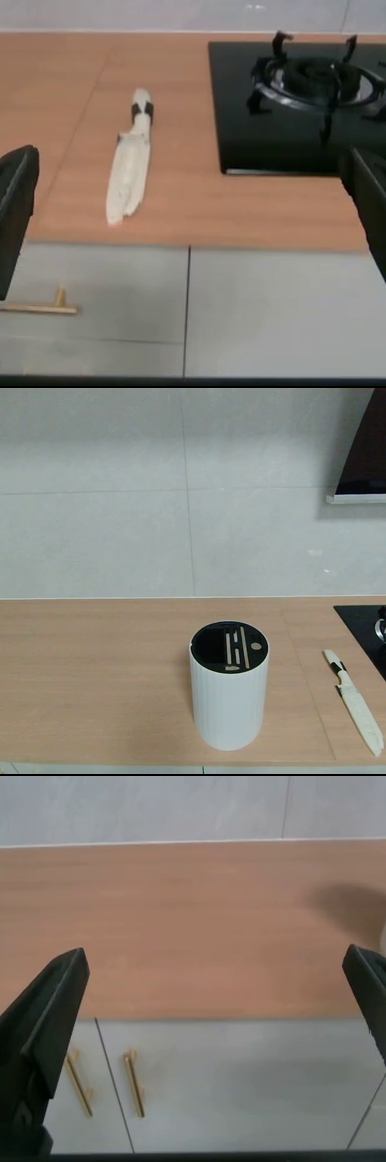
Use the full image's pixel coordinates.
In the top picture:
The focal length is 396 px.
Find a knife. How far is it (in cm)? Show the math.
Location: (131, 157)
Edge pixels: (114, 154), (148, 160)
Apparent size = sqrt((148 - 114)**2 + (160 - 154)**2) = 35 px
True size ~ 4.3 cm
Distance from the camera = focal length * true size / apparent size = 396 * 4.3 / 35 = 48.7 cm
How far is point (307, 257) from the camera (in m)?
0.384
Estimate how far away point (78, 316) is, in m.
0.503
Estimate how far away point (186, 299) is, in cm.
46.4
